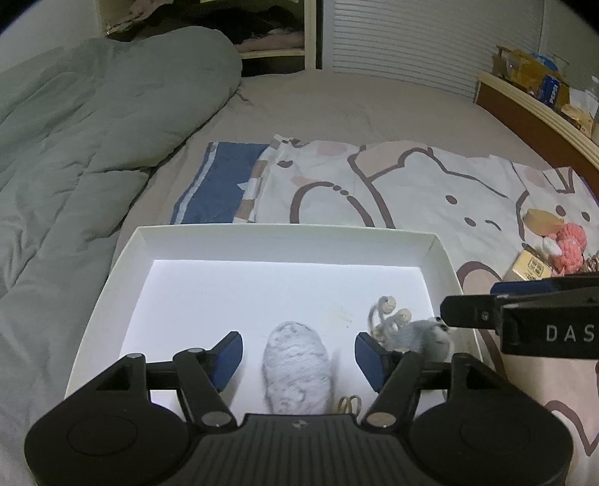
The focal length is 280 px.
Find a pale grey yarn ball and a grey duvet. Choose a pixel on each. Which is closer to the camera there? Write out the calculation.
Pale grey yarn ball: at (297, 368), depth ≈ 18.1 cm
Grey duvet: at (75, 149), depth ≈ 27.5 cm
Comparison: 18.1 < 27.5
Closer to the camera: pale grey yarn ball
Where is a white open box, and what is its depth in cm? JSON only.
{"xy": [284, 239], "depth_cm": 27.1}
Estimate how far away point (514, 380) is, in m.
0.200
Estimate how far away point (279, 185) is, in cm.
36.4
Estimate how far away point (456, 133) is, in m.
0.534
